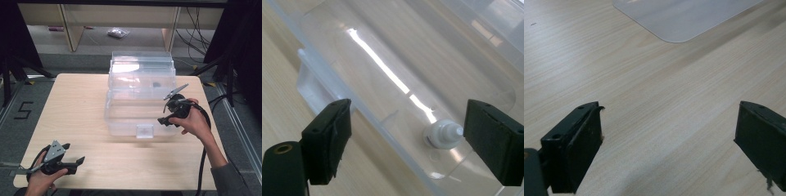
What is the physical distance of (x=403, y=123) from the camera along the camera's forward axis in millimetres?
232

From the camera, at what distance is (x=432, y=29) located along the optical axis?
26.9 centimetres

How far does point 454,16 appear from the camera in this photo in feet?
0.907

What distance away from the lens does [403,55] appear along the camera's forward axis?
0.257m

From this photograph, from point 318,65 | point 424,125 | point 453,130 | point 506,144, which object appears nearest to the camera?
point 506,144

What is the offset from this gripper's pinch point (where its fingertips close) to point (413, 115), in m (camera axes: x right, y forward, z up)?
(0.020, 0.123, -0.017)

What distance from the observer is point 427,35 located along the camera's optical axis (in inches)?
10.48

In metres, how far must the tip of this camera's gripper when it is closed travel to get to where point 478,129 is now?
0.043

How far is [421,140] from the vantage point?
228 millimetres

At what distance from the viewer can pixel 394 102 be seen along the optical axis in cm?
23.9

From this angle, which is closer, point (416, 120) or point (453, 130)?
point (453, 130)

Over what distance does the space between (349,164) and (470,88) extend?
0.622 feet

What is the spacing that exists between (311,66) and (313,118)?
107mm

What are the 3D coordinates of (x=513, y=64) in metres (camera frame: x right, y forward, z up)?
(0.176, 0.260, 0.050)

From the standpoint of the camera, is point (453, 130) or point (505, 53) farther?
point (505, 53)

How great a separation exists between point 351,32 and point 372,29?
0.101 feet

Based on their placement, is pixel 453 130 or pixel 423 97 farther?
pixel 423 97

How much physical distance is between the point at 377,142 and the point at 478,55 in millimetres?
190

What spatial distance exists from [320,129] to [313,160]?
0.040 ft

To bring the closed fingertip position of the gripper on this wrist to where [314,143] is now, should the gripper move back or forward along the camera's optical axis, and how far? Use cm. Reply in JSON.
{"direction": "back", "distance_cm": 4.6}

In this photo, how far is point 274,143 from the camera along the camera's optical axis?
0.723 feet

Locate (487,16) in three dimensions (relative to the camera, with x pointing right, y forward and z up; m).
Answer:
(0.148, 0.278, 0.128)

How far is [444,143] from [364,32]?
0.630 feet

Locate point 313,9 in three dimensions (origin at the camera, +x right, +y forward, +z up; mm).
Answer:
(-123, 272, 137)

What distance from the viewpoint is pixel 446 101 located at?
0.242m

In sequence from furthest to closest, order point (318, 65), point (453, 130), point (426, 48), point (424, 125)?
point (426, 48), point (424, 125), point (453, 130), point (318, 65)

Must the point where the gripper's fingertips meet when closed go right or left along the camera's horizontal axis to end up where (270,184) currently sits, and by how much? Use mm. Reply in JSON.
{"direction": "left", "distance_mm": 42}
